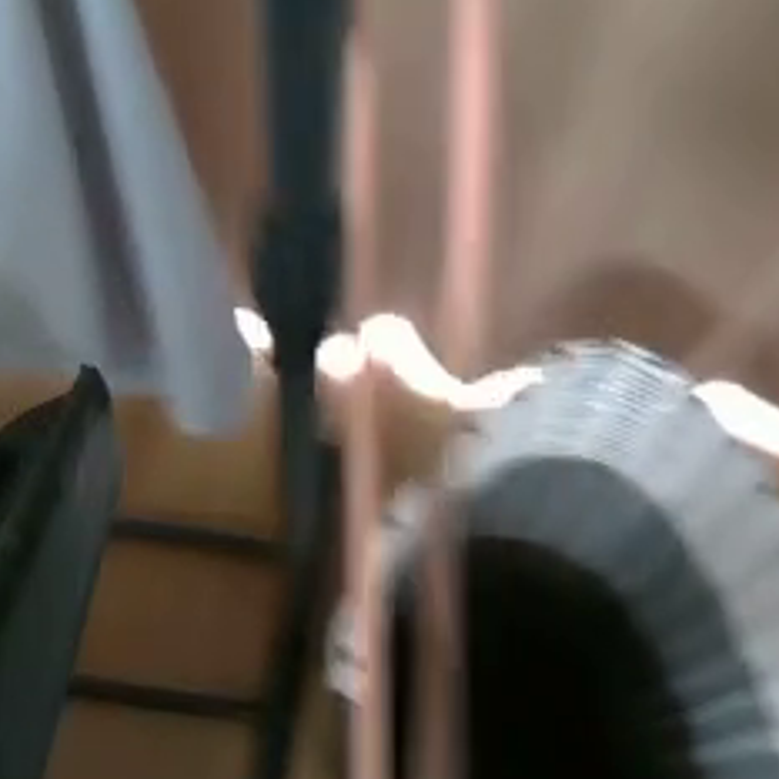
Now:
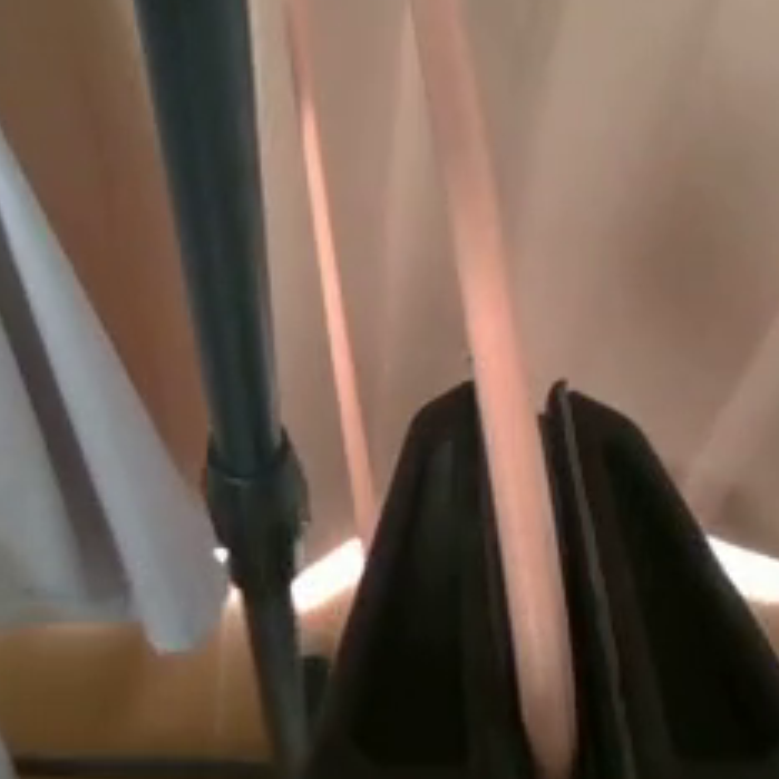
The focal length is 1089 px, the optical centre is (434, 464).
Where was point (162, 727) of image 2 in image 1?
[155, 497]
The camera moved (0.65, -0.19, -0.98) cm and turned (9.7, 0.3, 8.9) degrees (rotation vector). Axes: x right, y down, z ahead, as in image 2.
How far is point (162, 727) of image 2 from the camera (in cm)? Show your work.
Same point in image 1: (155, 497)
Lens distortion: small
With the camera's turn undone = (155, 497) rotated by (-9.7, -0.3, -8.9) degrees = (166, 729)
Parallax in x = 166 - 162 = 4 px, too small to triangulate
Depth ~ 104.2 cm
